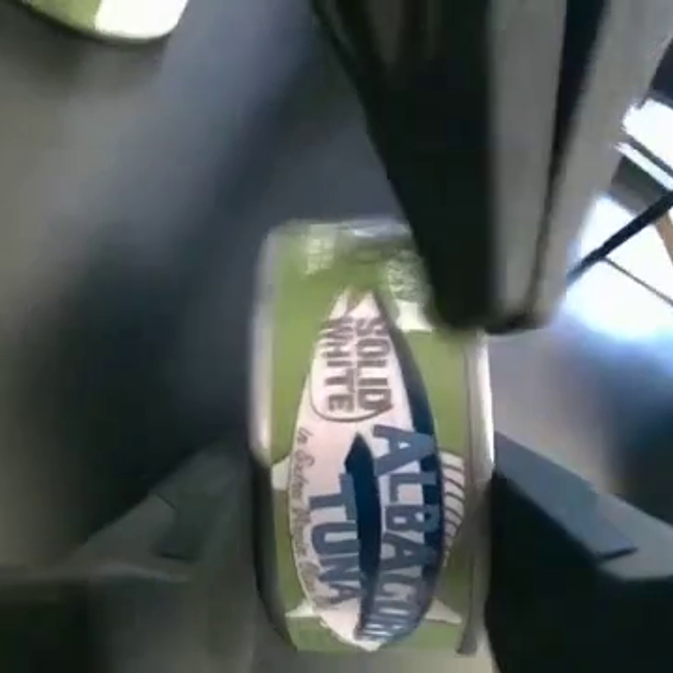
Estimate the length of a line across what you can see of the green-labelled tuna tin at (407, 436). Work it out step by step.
Real size ≈ 3.3 cm
Endpoints: (253, 436), (492, 436)
Apparent size = 492 − 253 = 239 px
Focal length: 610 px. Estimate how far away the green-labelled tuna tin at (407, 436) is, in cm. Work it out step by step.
Distance = focal length × real size / apparent size = 610 × 3.3 / 239 = 8.4 cm
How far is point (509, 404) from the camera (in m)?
0.240
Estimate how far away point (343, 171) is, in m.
0.264
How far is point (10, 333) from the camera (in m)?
0.143
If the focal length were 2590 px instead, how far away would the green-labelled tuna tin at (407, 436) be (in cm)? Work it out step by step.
Distance = focal length × real size / apparent size = 2590 × 3.3 / 239 = 35.8 cm
